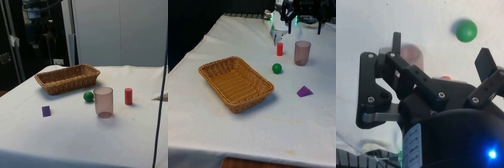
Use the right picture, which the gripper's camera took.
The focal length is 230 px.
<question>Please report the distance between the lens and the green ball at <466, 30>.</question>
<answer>Approximately 45.8cm.</answer>
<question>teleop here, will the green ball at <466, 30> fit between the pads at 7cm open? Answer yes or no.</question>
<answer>Yes.</answer>
